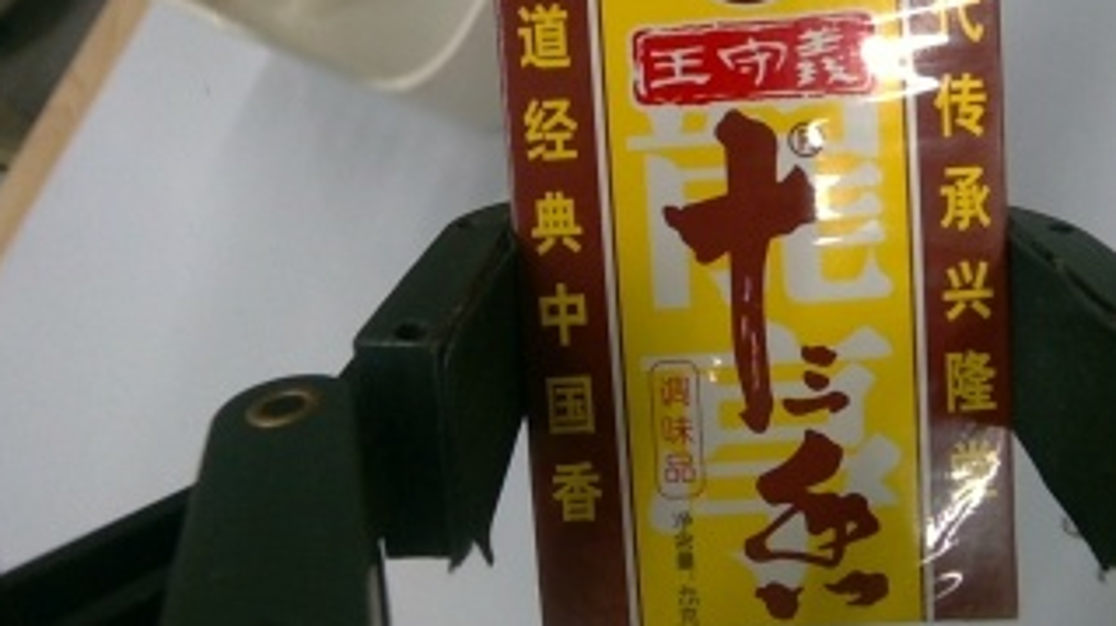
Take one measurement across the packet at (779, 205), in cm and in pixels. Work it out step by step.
Physical span ≈ 5.2 cm
Edges: (516, 219), (1002, 195)
Span in pixels = √((1002 - 516)² + (219 - 195)²) = 487 px
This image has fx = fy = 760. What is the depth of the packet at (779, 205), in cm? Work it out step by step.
Distance = focal length × physical span / span in pixels = 760 × 5.2 / 487 = 8.1 cm
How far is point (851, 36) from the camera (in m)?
0.079
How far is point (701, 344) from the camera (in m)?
0.082
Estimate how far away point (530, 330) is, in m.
0.083
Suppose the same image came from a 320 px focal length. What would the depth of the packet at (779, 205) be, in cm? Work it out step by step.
Distance = focal length × physical span / span in pixels = 320 × 5.2 / 487 = 3.4 cm
